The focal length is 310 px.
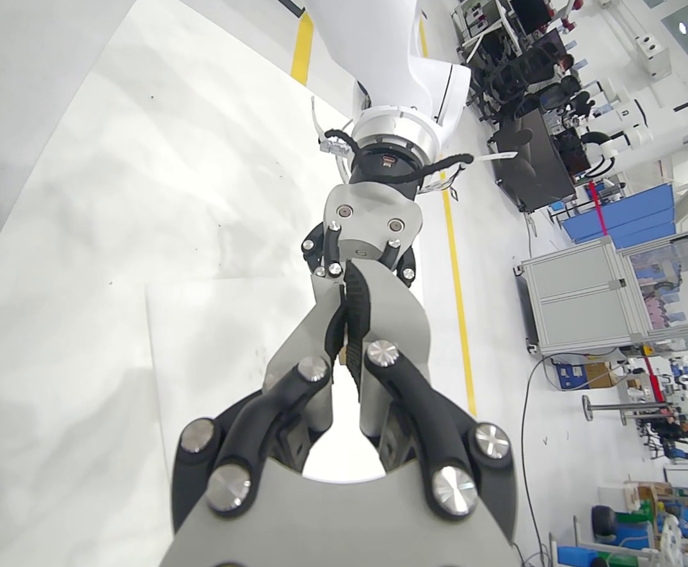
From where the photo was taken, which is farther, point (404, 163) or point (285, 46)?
point (285, 46)

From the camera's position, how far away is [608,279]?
2668 millimetres

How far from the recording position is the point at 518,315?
10.021 ft

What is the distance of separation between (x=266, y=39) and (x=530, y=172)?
10.927ft

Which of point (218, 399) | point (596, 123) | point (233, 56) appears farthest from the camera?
point (596, 123)

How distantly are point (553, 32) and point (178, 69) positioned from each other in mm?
5266

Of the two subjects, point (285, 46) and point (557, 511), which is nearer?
point (285, 46)

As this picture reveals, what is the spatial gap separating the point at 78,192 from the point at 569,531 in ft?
12.917

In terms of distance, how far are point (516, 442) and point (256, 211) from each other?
2.707m

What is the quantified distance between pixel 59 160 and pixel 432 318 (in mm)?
1970

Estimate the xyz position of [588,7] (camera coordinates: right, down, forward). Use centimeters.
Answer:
(436.7, -492.4, 499.1)

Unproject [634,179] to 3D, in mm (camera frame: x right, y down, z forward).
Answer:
(5966, -2132, 6037)

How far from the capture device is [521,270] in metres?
3.327

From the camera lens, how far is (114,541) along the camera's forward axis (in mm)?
226

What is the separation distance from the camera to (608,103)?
341.1 centimetres

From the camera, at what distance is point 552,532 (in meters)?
2.320

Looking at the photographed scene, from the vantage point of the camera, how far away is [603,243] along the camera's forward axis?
109.56 inches

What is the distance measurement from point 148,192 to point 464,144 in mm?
3761

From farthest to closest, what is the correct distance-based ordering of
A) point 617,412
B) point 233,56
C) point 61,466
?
1. point 617,412
2. point 233,56
3. point 61,466

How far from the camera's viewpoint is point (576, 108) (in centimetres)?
358.9

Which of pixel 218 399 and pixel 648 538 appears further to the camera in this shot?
pixel 648 538

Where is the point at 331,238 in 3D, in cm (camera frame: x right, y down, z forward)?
(-0.7, -3.4, 23.7)

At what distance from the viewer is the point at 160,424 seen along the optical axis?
27.4 cm
